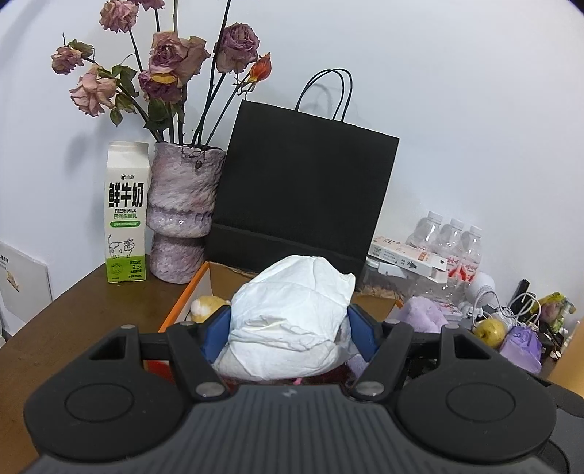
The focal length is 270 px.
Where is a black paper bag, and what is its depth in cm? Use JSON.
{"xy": [303, 182], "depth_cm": 40.1}
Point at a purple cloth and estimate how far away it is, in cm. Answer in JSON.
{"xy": [423, 314], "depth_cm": 16.5}
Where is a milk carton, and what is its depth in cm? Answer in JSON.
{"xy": [126, 212], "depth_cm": 37.0}
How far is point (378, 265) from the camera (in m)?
0.431
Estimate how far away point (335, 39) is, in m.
0.418
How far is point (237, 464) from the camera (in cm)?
3.6
